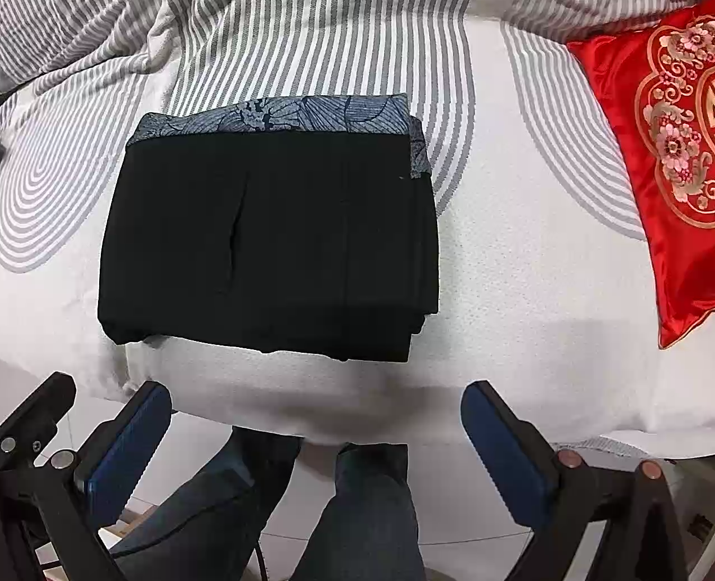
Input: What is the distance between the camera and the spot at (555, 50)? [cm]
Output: 32.1
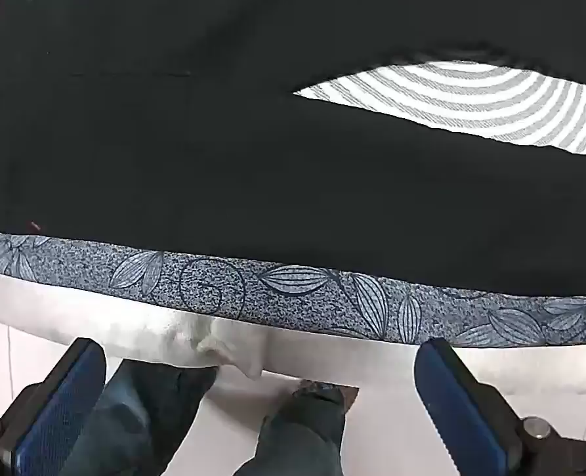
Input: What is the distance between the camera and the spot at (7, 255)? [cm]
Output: 28.9
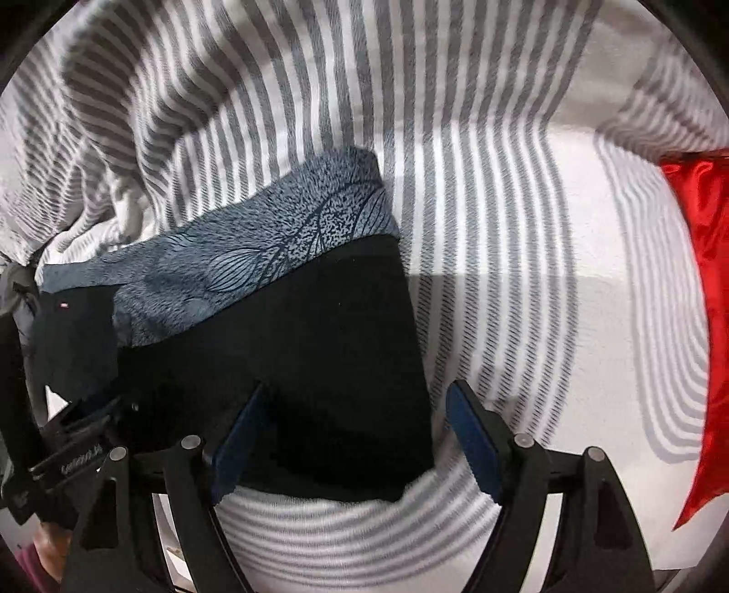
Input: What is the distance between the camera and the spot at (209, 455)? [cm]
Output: 6.8
